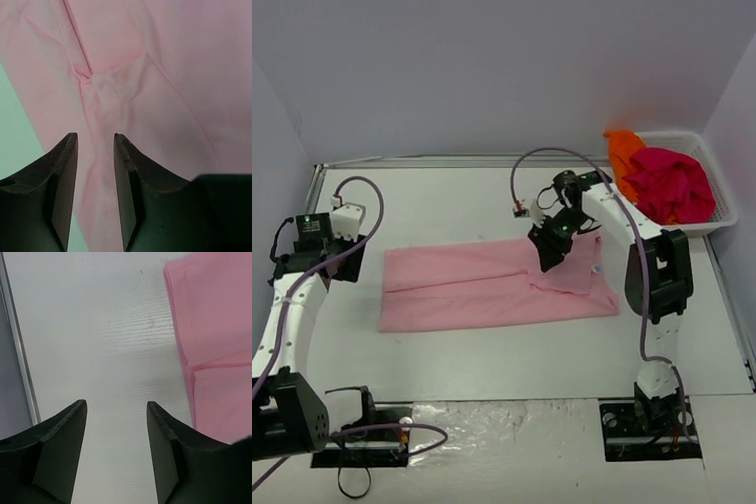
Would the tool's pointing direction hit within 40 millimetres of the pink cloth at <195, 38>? No.
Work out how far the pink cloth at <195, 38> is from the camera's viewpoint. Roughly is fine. Approx. 176 millimetres.
